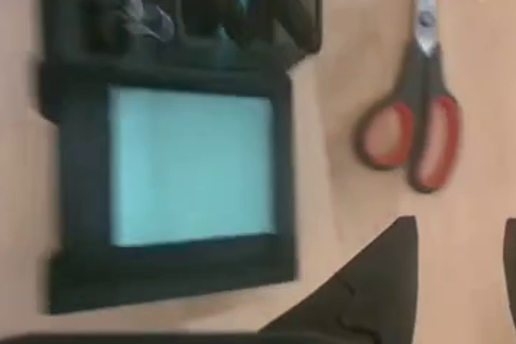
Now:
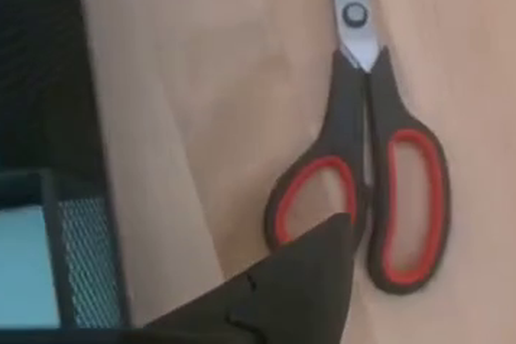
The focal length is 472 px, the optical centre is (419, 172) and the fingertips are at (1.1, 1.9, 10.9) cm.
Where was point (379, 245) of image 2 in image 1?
[416, 166]
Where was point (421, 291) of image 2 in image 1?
[432, 195]
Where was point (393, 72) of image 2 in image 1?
[442, 61]
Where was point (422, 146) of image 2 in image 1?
[449, 109]
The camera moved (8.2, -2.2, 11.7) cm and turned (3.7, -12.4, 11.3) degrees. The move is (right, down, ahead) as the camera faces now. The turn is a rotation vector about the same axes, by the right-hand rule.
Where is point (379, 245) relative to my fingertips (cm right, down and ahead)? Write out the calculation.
Same point in image 1: (416, 166)
Lens distortion: small
Corrected for the turn = (416, 166) rotated by (-3.7, 12.4, -11.3) degrees = (521, 187)
Shift in x = 521 - 379 = 142 px
Pixels from centre = 521 - 419 = 102 px
Depth = (focal length · move right - pixels from centre · move ahead) / shift = (472 · 8.2 - 102 · 11.7) / 142 = (3870.4 - 1193.4) / 142 = 2677 / 142 = 18.9 cm
Right of the camera = (x - centre x) · depth / focal length = (379 - 419) · 18.9 / 472 = -1.6 cm
Down from the camera = (y - centre y) · depth / focal length = (245 - 172) · 18.9 / 472 = 2.9 cm
From the fingertips = (right, down, depth) - fingertips = (-1.6, 2.9, 18.9) - (1.1, 1.9, 10.9) = (-2.7, 1.0, 8.0) cm
Would closing now pinch that exact spot? no
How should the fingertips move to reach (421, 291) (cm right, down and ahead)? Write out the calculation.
Same point in image 1: (432, 195)
Lens distortion: small
Corrected for the turn = (432, 195) rotated by (-3.7, 12.4, -11.3) degrees = (544, 213)
Shift in x = 544 - 421 = 123 px
Pixels from centre = 544 - 419 = 125 px
Depth = (focal length · move right - pixels from centre · move ahead) / shift = (472 · 8.2 - 125 · 11.7) / 123 = (3870.4 - 1462.5) / 123 = 2407.9 / 123 = 19.6 cm
Right of the camera = (x - centre x) · depth / focal length = (421 - 419) · 19.6 / 472 = 0.1 cm
Down from the camera = (y - centre y) · depth / focal length = (291 - 172) · 19.6 / 472 = 4.9 cm
From the fingertips = (right, down, depth) - fingertips = (0.1, 4.9, 19.6) - (1.1, 1.9, 10.9) = (-1.0, 3.0, 8.7) cm
Would closing now pinch that exact spot? no
